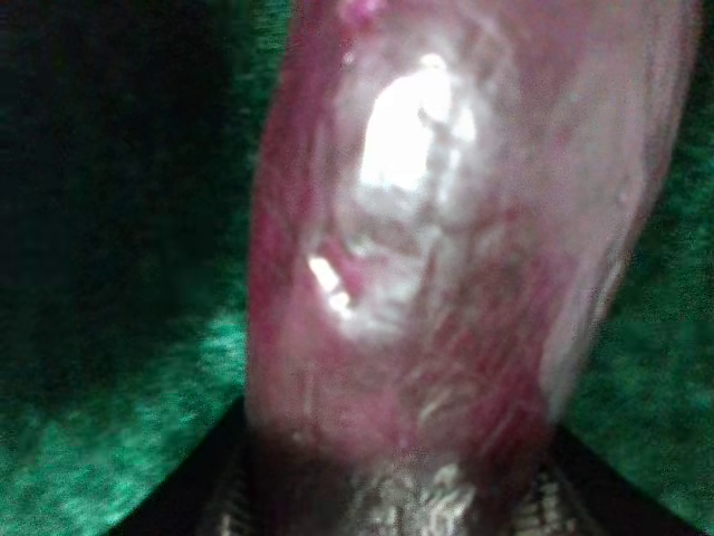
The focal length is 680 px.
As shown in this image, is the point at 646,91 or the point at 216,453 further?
the point at 216,453

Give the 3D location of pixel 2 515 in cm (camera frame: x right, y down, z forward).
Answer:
(-6.9, 4.8, 13.2)

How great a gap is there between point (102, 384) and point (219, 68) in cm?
6.0

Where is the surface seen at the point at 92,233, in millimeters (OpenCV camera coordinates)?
(-43, -6, 109)

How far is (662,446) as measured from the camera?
132mm

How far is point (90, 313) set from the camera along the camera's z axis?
4.53 inches

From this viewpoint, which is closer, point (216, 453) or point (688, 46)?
point (688, 46)

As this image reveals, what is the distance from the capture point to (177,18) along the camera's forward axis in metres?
0.096

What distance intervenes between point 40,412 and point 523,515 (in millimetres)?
86

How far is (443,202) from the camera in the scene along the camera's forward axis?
0.067 metres

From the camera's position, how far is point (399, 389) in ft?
0.246

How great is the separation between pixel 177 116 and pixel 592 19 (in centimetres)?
6.3

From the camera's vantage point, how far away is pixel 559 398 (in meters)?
0.081

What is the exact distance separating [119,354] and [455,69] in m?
0.082

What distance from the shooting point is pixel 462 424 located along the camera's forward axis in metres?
0.077

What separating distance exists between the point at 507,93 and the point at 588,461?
47 millimetres

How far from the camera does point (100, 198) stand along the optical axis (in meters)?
0.107

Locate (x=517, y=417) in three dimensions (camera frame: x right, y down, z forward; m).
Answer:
(0.018, 0.017, 0.078)

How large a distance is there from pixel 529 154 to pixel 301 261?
2.7 centimetres

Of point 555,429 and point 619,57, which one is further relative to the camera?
point 555,429

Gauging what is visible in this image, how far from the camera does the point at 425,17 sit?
0.063m
